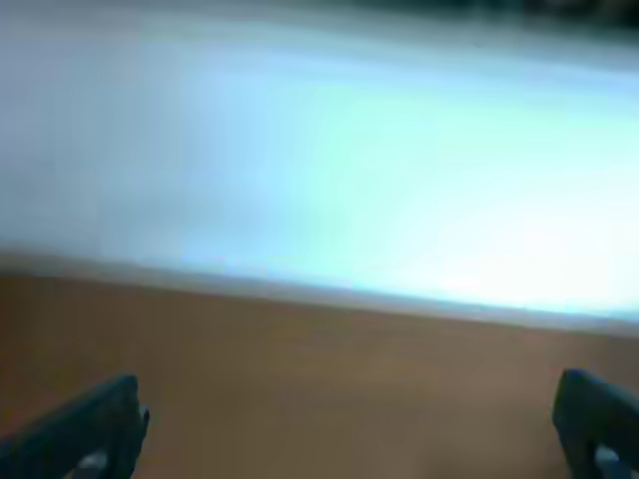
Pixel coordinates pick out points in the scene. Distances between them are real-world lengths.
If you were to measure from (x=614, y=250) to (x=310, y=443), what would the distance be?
18.22 inches

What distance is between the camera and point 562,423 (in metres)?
0.088

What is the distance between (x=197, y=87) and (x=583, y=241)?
501 millimetres

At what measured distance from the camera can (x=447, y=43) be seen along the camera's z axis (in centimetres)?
38.8

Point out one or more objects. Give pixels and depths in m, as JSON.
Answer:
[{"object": "pale wall", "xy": [392, 159], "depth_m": 0.482}]

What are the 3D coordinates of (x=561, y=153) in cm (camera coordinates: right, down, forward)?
(26.5, -9.4, 45.2)

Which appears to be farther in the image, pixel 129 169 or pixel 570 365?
pixel 570 365

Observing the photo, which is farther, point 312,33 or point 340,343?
point 340,343

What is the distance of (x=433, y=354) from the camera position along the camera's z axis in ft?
1.973

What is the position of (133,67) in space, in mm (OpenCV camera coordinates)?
(-182, -170, 440)

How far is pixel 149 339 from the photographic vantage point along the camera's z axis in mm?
603

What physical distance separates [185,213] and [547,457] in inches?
21.51

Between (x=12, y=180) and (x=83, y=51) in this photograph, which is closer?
(x=83, y=51)

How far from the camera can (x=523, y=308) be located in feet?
2.097

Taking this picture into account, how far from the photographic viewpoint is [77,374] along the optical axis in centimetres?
56.6

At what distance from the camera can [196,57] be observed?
16.77 inches

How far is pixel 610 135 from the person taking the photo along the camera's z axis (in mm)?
430

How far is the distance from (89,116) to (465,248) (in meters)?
0.471
